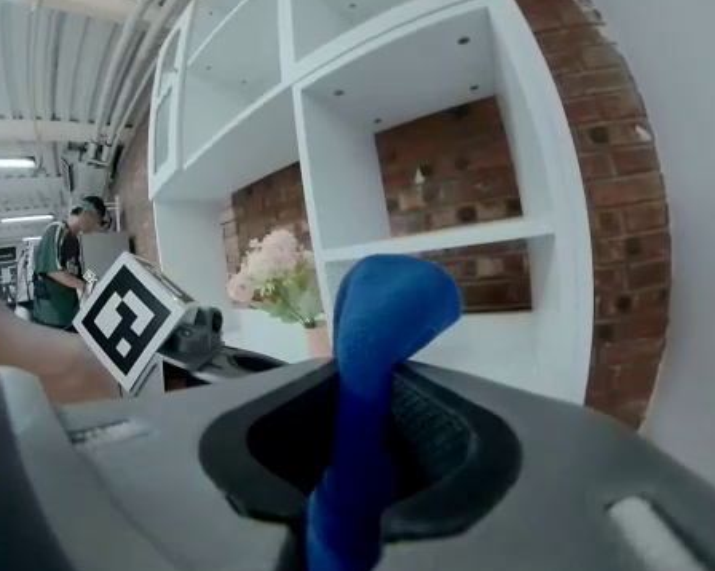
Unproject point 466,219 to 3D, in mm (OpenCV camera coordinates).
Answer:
(240, -139, 481)

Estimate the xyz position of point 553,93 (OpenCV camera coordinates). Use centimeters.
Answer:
(17.3, -15.9, 12.9)

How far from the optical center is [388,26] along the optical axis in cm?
17.5

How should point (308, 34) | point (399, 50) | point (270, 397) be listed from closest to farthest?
point (270, 397)
point (399, 50)
point (308, 34)

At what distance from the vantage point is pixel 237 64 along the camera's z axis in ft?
1.526

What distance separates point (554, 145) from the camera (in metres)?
0.145

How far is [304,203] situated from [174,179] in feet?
1.245

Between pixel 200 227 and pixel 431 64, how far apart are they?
87.6 cm

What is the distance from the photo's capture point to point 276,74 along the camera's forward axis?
0.537 metres

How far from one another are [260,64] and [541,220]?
795mm

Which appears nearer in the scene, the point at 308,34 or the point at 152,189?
the point at 308,34

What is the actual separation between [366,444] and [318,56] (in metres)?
0.397

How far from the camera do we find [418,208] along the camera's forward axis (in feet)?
1.733

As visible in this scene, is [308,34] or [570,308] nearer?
[570,308]

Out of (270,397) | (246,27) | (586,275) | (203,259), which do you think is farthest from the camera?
(203,259)

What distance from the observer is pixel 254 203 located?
32.45 inches

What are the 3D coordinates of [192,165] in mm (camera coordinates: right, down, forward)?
(-399, -268, 461)

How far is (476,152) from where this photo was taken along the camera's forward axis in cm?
42.7

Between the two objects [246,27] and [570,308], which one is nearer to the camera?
[570,308]

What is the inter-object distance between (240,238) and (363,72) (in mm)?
841

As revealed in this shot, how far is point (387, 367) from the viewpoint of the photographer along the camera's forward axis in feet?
0.352

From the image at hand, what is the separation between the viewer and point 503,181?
418 mm

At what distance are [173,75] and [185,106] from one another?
14.4 centimetres
